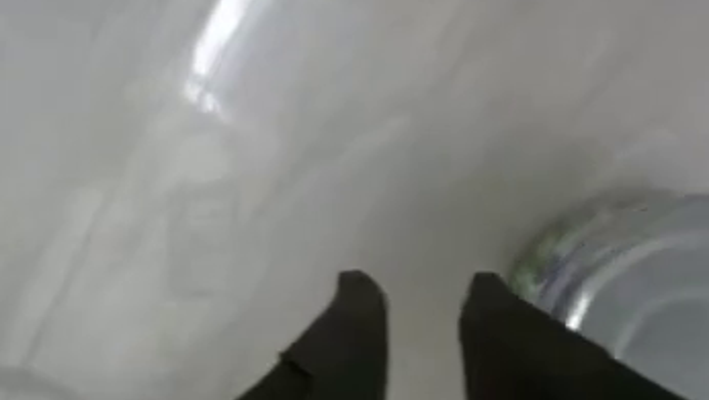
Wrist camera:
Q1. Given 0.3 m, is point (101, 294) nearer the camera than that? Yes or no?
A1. yes

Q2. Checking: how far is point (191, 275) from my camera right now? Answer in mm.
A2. 187 mm.

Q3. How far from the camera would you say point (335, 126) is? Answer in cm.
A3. Approximately 18 cm.

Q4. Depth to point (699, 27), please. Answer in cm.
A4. It's roughly 19 cm from the lens.

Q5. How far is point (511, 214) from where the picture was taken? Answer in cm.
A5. About 19 cm.

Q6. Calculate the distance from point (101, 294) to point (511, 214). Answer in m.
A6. I'd say 0.12 m.

